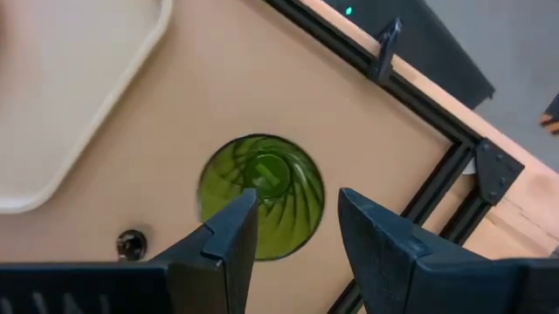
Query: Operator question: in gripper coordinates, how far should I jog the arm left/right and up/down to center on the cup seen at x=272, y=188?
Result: 1.9 cm left, then 10.7 cm down.
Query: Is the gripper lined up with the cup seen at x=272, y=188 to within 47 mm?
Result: No.
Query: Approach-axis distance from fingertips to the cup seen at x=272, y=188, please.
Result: 21.9 cm.
